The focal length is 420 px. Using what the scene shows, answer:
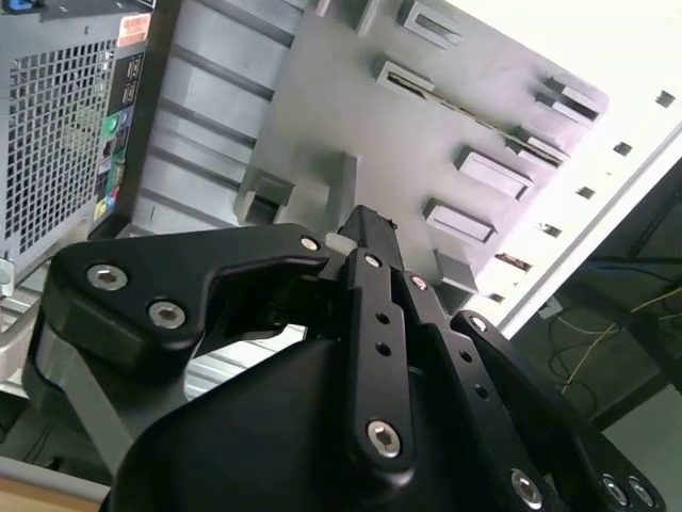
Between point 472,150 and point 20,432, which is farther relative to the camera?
point 20,432

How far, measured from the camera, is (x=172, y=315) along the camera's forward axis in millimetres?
73

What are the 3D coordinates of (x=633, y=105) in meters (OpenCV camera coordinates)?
(0.211, -0.106, 0.300)

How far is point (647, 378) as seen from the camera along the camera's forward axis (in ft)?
5.250

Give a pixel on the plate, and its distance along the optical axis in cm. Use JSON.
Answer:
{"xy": [321, 96], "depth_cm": 29.9}

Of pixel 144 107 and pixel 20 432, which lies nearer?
pixel 144 107

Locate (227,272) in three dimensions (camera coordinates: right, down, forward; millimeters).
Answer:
(-24, 4, 91)

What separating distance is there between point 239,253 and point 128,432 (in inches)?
1.75

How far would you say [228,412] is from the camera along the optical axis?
6.5 cm

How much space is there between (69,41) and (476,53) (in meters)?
0.236

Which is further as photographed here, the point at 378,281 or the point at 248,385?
the point at 378,281

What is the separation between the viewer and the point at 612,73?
28.8cm

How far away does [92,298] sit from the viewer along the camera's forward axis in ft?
0.222

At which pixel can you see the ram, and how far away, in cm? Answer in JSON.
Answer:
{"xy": [469, 112], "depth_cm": 29.5}

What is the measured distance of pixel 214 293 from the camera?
91mm

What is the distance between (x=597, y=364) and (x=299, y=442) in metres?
1.821

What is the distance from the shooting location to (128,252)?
8.0 centimetres

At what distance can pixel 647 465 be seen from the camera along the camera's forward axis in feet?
5.260

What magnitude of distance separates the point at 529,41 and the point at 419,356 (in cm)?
26.6
